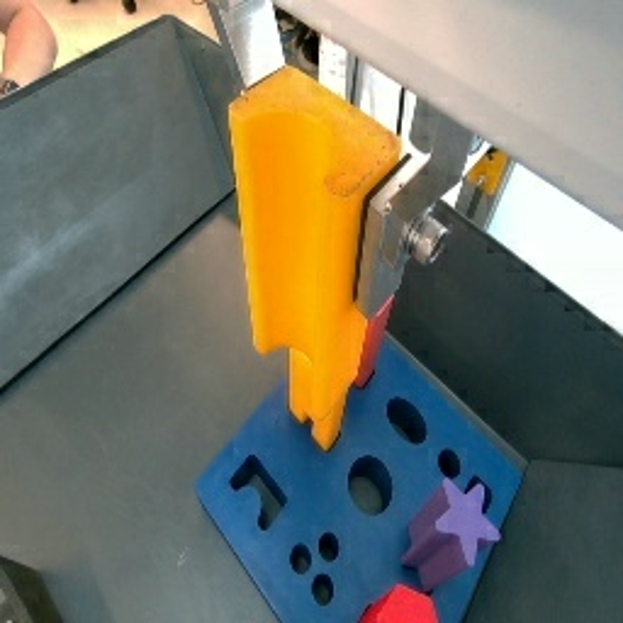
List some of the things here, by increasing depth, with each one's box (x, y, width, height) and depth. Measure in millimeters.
1. purple star block: [402, 479, 99, 112]; 253 mm
2. blue shape sorting board: [197, 338, 326, 285]; 346 mm
3. red block: [353, 297, 41, 90]; 348 mm

